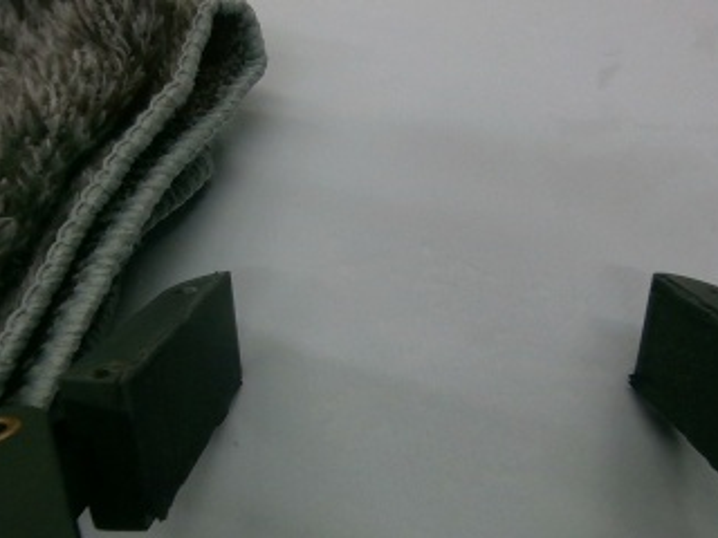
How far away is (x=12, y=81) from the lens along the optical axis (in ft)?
0.432

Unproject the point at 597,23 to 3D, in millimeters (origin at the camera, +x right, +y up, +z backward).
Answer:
(94, 96, -183)

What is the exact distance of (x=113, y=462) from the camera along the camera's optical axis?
6.8cm

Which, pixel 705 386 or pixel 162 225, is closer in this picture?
pixel 705 386

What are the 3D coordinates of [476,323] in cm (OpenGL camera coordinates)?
(3.3, -1.5, -13.4)

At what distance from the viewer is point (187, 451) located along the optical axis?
8.1 cm

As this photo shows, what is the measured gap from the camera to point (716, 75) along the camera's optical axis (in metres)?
0.164

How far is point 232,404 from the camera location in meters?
0.133

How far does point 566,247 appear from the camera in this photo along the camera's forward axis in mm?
141

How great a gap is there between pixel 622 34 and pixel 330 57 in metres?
0.113

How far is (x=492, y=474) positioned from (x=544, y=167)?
0.096 metres

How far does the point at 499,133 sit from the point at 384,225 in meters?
0.053

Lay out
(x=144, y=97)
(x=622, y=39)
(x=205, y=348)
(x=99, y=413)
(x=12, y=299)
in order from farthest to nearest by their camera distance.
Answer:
(x=622, y=39)
(x=144, y=97)
(x=12, y=299)
(x=205, y=348)
(x=99, y=413)

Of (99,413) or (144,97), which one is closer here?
(99,413)

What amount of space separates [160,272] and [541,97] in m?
0.141

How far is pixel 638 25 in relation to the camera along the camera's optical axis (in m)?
0.180

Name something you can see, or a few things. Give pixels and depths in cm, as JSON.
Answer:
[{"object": "towel", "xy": [34, 169], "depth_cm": 12.3}]

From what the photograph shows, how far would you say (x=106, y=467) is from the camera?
0.068 metres
